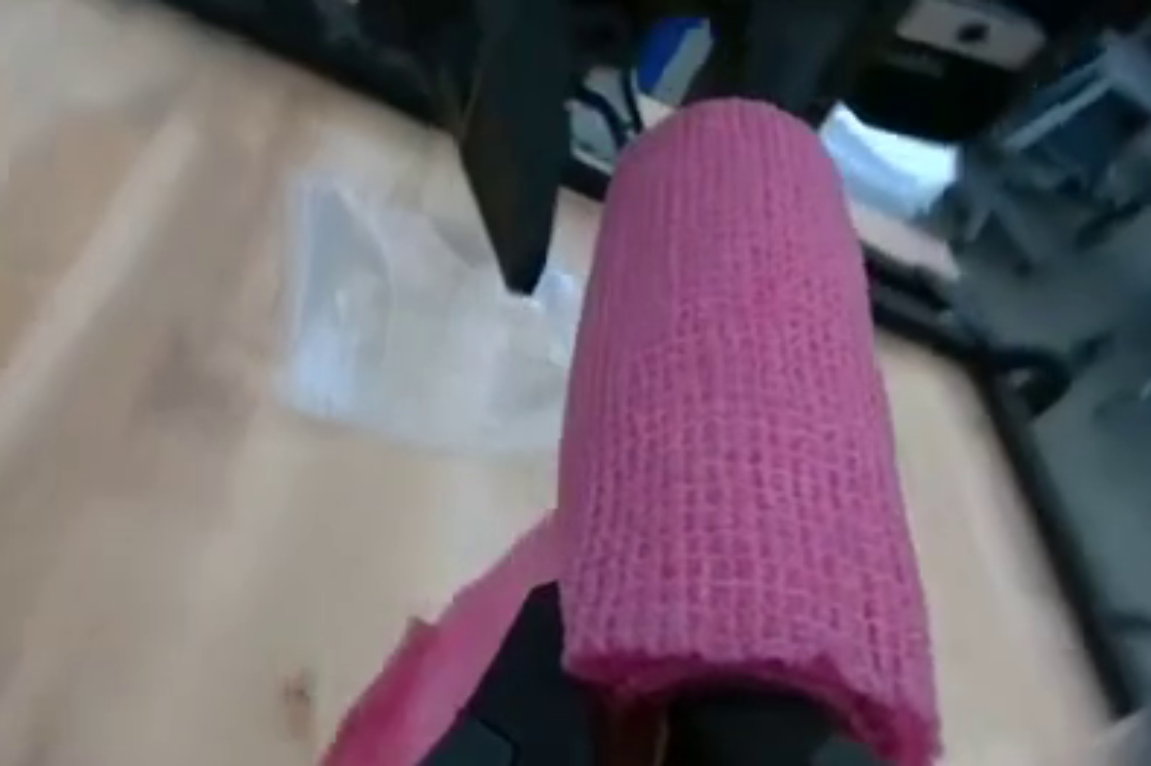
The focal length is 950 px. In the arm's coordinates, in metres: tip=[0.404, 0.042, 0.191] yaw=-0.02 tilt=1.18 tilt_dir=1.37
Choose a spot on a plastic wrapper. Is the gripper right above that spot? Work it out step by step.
Plastic wrapper: pixel (427, 355)
Where the gripper would land: (619, 635)
Error right in the picture ≈ 0.017 m, ignoring height (the point only appears left of the landing spot because of the viewpoint)
Error up in the picture ≈ 0.275 m
Picture right, in the arm's axes = (cos(yaw), sin(yaw)) = (cos(-0.02), sin(-0.02)) = (1.000, -0.020)
Picture up, in the arm's axes = (-sin(yaw), cos(yaw)) = (0.020, 1.000)
Move = error right × picture right + error up × picture up = 0.017 × (1.000, -0.020) + 0.275 × (0.020, 1.000) = (0.023, 0.275) m
Goal = tip + move = (0.404, 0.042) + (0.023, 0.275) = (0.427, 0.317) m
Distance to move = √(0.023² + 0.275²) = 0.276 m
Lined up (within 0.02 m)? 0.276 ≥ 0.02, so no
